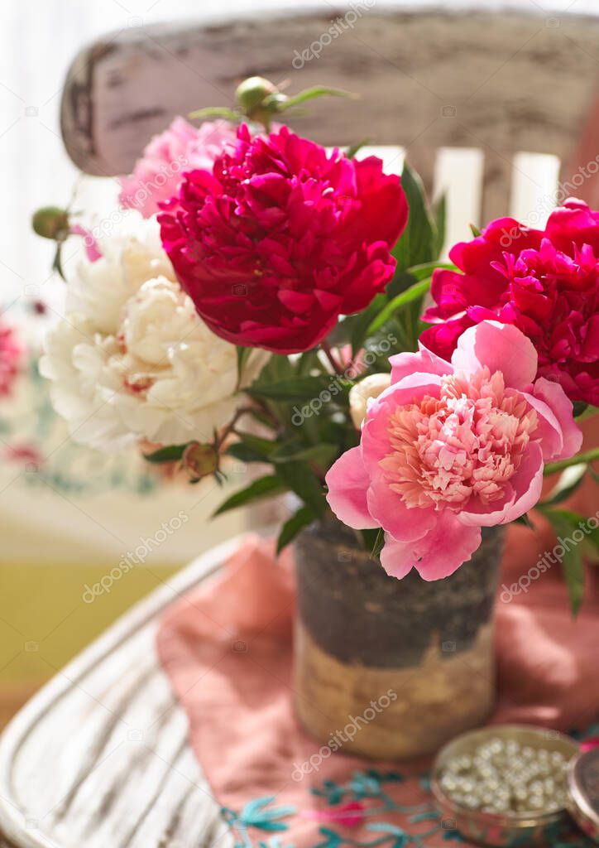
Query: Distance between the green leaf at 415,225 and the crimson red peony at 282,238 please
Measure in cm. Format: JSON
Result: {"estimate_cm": 19.0}
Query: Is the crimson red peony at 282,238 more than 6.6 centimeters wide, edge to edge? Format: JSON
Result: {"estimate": true}
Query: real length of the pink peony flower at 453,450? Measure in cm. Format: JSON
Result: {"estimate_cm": 11.8}
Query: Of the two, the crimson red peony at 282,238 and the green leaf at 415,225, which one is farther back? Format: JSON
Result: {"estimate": "green leaf"}
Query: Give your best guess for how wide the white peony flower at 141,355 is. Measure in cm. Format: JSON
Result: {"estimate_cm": 11.2}
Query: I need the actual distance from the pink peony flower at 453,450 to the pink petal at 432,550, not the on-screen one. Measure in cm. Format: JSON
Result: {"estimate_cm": 5.1}
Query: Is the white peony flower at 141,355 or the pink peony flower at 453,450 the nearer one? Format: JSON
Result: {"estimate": "pink peony flower"}
